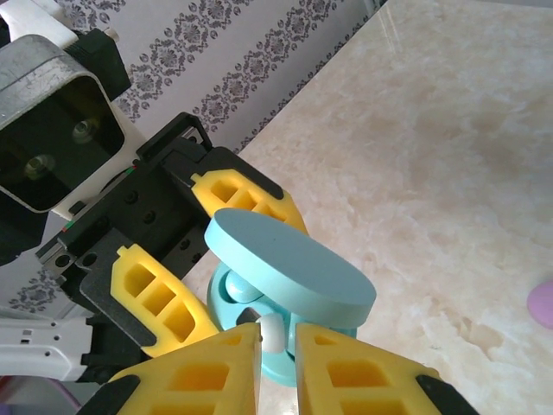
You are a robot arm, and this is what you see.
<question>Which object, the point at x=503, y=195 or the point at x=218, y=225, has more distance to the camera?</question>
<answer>point at x=503, y=195</answer>
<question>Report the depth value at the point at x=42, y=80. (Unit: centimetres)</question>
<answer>9.6</answer>
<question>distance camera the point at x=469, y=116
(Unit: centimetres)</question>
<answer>46.6</answer>
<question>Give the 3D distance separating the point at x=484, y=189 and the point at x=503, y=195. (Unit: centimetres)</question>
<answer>2.2</answer>
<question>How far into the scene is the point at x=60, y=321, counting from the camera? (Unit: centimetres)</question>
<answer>40.5</answer>
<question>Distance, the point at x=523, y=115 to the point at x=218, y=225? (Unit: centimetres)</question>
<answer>48.3</answer>
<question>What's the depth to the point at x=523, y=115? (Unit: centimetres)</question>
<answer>42.9</answer>
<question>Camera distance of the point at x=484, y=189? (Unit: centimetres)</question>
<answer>41.0</answer>
